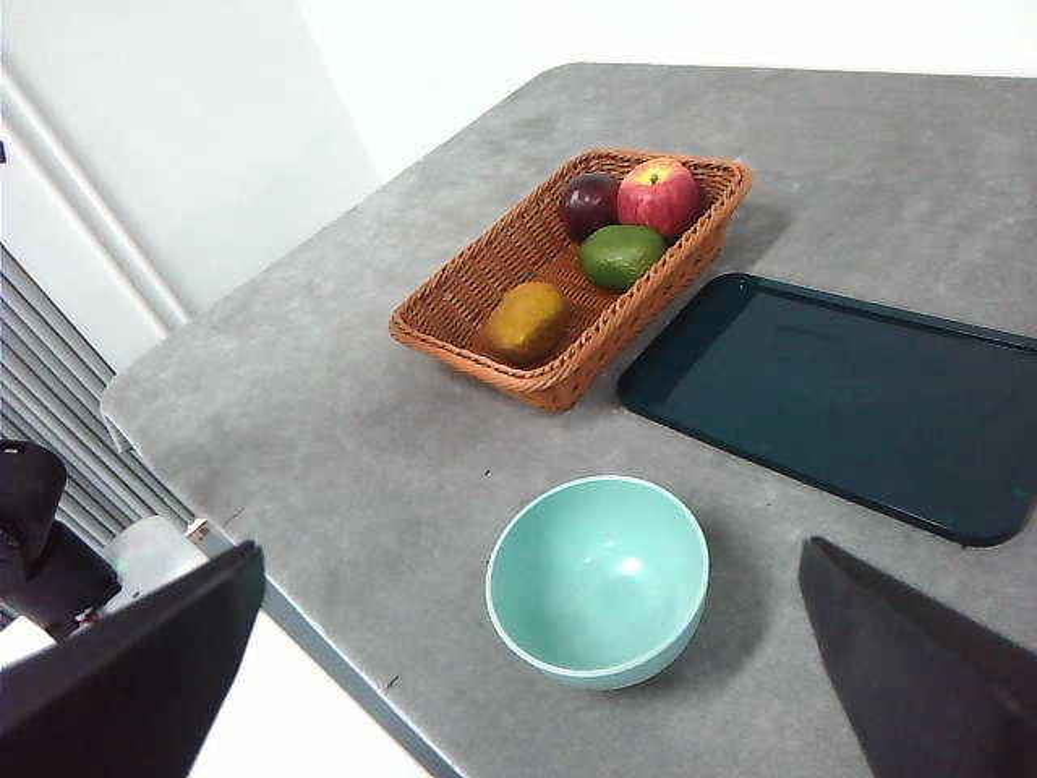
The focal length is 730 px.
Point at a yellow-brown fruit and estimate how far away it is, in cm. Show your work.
Position in the image: (527, 323)
Edge pixels: (500, 305), (554, 346)
Apparent size = √((554 - 500)² + (346 - 305)²) = 68 px
Actual size ≈ 5.4 cm
Depth = focal length × actual size / apparent size = 730 × 5.4 / 68 = 58.0 cm
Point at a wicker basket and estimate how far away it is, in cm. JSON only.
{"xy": [470, 313], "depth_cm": 64.8}
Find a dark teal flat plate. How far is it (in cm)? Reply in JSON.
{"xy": [841, 399], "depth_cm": 48.4}
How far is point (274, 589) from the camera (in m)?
0.517
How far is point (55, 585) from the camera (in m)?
0.510
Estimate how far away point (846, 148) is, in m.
0.697
